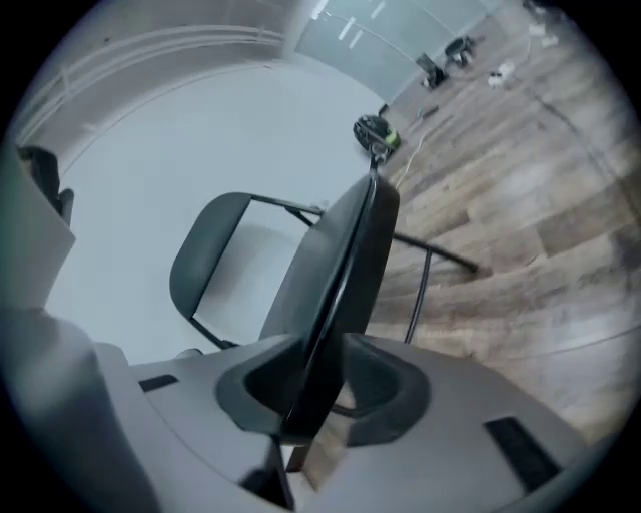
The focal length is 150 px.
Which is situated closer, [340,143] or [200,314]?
[200,314]

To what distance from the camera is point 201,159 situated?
21.79 inches

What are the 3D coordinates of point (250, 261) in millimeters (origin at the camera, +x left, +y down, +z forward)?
(278, 21, 560)

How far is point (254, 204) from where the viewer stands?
624mm

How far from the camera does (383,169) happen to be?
1.081 m

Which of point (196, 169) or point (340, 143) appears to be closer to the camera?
point (196, 169)

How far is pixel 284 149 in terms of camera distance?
0.797m

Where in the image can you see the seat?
(346, 270)

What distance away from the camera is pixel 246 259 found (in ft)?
1.819

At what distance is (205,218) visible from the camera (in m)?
0.411

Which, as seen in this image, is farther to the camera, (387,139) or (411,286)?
(387,139)

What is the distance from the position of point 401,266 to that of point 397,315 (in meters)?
0.192

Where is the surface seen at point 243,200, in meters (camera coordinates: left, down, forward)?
(0.243, -0.170, 0.426)

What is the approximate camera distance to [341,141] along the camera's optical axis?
1087 mm

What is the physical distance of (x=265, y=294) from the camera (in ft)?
1.803

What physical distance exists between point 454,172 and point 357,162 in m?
0.814

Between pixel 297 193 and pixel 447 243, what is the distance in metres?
0.676

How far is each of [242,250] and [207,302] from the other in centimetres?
23.5
